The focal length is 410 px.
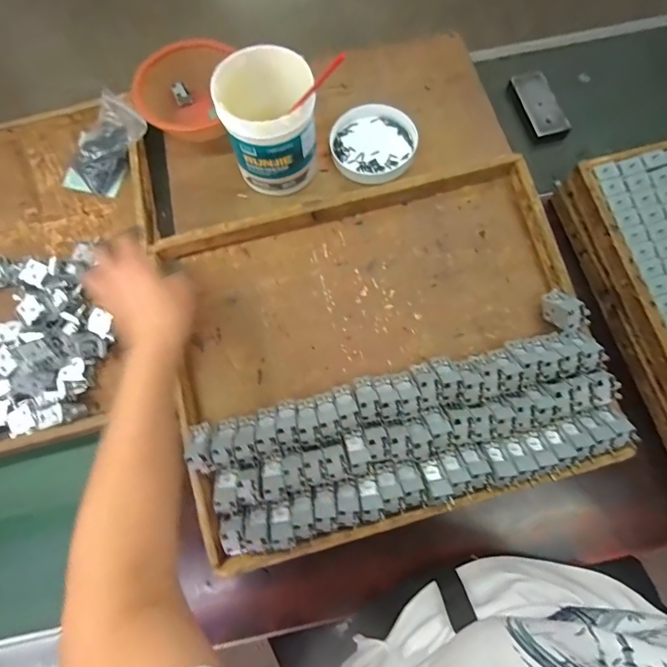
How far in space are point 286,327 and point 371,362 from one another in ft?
0.385

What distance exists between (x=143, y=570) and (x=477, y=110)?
68.0 centimetres

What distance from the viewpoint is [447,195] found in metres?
0.555

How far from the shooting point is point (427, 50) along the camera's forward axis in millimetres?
642

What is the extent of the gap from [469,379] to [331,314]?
0.607ft

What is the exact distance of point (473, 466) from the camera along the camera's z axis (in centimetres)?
44.4

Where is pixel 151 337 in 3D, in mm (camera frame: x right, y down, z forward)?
(-169, 4, 377)

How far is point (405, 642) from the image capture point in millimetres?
376

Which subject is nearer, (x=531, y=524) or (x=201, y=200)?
(x=531, y=524)

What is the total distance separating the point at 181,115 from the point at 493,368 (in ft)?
1.884

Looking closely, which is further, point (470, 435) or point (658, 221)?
point (658, 221)

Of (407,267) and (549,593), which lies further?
(407,267)

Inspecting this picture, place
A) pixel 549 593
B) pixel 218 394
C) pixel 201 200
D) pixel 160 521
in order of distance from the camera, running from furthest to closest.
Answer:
pixel 201 200, pixel 218 394, pixel 549 593, pixel 160 521

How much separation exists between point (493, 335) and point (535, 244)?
0.133m

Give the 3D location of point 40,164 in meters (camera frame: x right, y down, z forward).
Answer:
(-0.442, -0.255, 0.613)

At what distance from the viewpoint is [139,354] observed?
367 millimetres

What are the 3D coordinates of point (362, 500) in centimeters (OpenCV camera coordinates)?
(3.1, 17.9, 43.7)

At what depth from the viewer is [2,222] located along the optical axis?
23.74 inches

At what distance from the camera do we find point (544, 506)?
497mm

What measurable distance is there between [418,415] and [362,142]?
0.401 m

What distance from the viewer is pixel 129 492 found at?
0.298 m

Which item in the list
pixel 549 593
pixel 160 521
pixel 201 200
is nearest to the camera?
pixel 160 521

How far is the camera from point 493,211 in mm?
541
